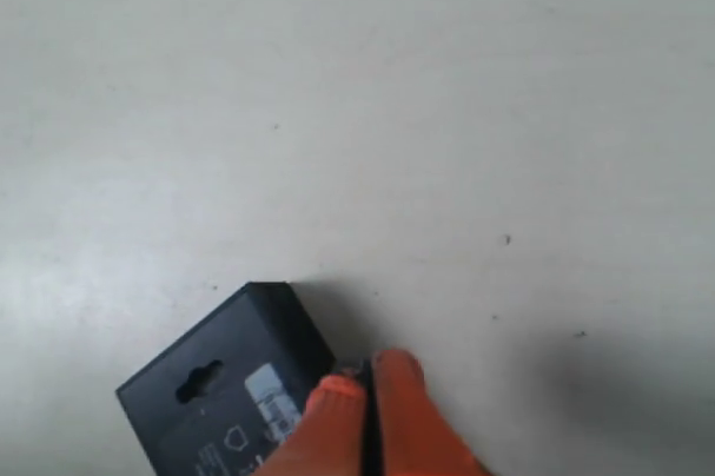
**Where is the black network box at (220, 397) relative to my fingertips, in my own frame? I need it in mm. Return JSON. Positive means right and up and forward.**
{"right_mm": -39, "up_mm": -20, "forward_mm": 28}

